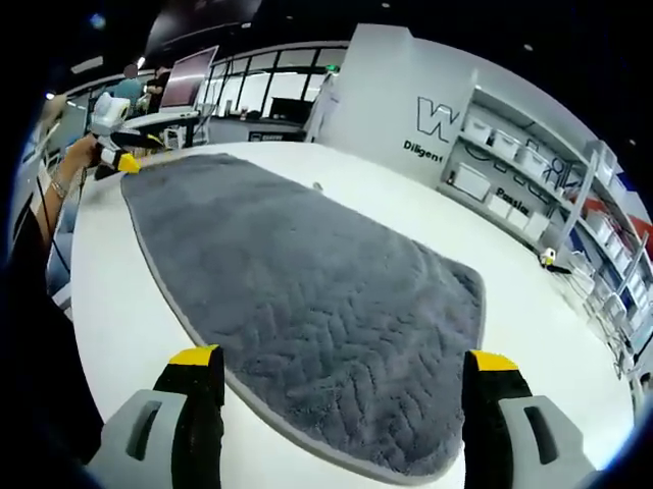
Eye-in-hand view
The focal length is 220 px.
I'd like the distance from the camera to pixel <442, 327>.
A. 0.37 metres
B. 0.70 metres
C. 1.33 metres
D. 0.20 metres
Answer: D
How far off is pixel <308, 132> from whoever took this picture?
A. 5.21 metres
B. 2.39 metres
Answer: B
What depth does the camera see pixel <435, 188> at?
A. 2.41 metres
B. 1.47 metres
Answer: A
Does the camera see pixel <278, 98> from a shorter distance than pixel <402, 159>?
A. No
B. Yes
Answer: A
